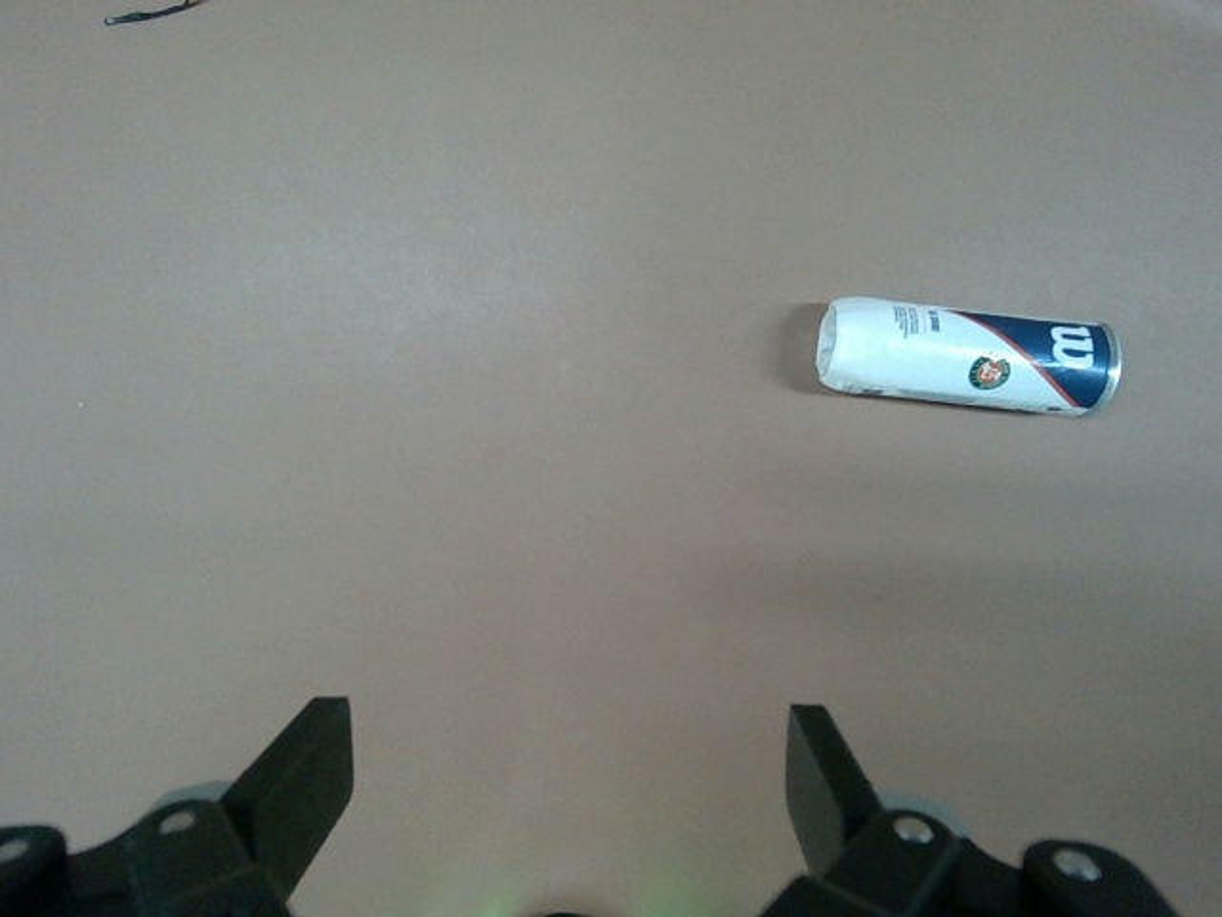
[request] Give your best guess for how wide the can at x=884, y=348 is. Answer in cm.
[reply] The can at x=884, y=348 is approximately 7.0 cm in width.
